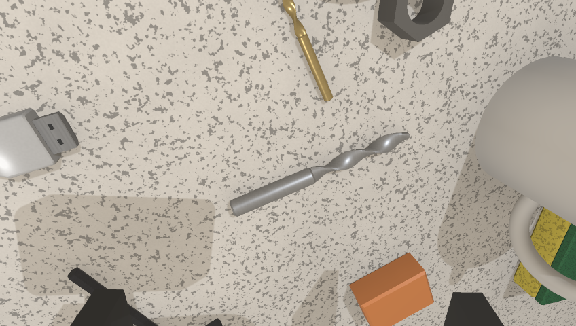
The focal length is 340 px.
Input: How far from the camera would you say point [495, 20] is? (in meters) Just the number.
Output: 0.161
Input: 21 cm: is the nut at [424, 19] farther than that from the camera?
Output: No
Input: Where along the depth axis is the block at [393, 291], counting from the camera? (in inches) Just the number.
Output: 7.8
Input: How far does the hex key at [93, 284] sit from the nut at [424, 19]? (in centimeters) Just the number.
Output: 19.0
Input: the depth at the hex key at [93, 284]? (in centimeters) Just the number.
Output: 16.0
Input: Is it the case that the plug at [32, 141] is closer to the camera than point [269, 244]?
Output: Yes
